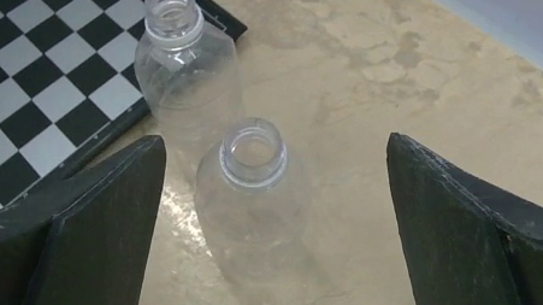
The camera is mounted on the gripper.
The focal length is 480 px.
Aligning the TCP with the bottle at column 188, row 75 requires a shift to the left.
The forward offset of the bottle at column 188, row 75 from the gripper's fingertips along the gripper's pointing direction is 101 mm.
